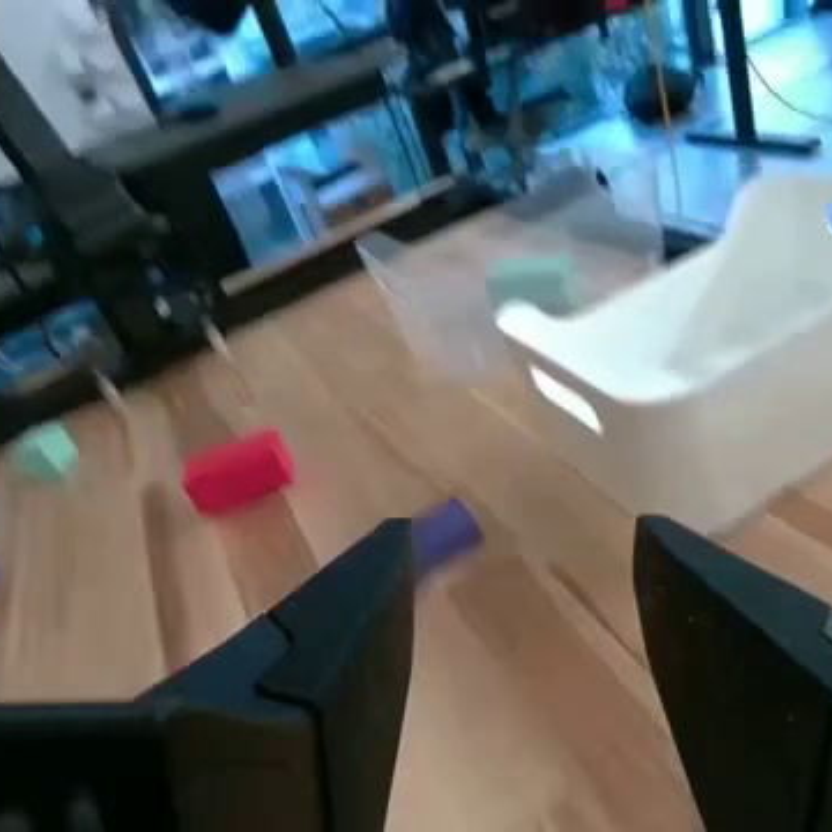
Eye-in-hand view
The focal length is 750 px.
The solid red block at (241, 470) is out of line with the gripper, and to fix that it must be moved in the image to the right.
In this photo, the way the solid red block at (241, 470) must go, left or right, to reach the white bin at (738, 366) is right.
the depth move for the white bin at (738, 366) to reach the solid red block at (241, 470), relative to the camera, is farther
